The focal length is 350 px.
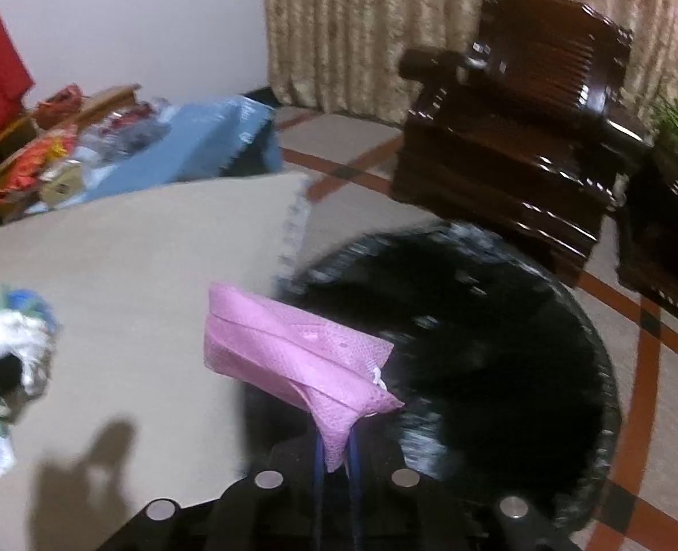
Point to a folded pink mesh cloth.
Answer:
(299,360)

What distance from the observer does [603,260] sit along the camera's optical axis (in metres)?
1.152

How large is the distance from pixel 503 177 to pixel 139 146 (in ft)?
3.558

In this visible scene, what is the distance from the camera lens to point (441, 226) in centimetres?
37.2

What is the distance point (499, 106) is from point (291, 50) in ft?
5.147

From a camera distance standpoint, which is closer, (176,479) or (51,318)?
(176,479)

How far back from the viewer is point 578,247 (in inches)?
38.03

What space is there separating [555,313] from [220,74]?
2494 millimetres

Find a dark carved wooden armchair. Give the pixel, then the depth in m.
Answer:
[518, 120], 1.341 m

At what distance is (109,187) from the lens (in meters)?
0.623

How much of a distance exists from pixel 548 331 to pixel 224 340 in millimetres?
320

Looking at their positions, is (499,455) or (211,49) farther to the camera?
(211,49)

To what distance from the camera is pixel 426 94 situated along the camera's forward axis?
115.4cm

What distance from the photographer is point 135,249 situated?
0.450 meters

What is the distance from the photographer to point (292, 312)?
0.403ft

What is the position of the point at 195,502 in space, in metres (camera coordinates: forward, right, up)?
(0.220, -0.116, -0.177)

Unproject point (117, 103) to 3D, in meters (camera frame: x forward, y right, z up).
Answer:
(1.229, -0.989, 0.824)

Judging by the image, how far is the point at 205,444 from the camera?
258 mm
